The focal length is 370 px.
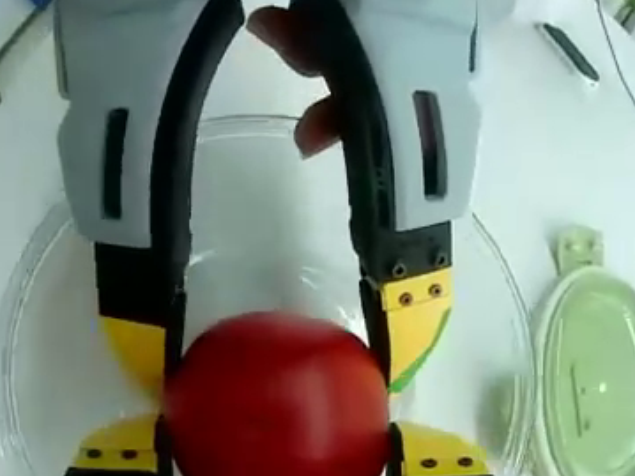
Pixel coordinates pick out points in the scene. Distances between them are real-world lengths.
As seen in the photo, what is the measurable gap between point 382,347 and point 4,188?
22.3cm

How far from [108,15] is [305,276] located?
0.453ft

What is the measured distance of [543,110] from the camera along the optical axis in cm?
29.5

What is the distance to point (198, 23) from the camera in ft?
0.250

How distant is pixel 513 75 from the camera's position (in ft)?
1.028

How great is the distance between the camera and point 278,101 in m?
0.228

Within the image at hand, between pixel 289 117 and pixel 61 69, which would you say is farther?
pixel 289 117

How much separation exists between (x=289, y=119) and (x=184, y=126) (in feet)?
0.460

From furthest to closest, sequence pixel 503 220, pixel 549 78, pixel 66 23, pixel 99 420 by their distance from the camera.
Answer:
pixel 549 78 > pixel 503 220 > pixel 99 420 > pixel 66 23

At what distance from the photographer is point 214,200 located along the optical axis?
18.6 centimetres

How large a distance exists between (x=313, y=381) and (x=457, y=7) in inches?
3.85

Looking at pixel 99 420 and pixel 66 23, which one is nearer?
pixel 66 23

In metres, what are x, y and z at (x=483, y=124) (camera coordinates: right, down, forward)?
(0.128, -0.087, 0.259)

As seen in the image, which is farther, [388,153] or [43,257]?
[43,257]

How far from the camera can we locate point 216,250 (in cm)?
17.3

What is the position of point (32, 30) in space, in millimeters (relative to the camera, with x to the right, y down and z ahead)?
(-1515, -1142, 1353)

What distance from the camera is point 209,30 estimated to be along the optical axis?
0.265 ft

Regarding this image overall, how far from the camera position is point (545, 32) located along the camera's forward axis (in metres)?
0.390

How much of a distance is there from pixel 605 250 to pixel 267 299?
25.3cm

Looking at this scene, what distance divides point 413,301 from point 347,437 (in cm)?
4.2

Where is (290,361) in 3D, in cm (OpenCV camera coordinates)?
(-0.7, 3.2, 9.3)

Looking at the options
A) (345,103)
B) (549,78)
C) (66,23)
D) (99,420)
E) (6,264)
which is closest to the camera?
(66,23)

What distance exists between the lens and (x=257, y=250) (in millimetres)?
177
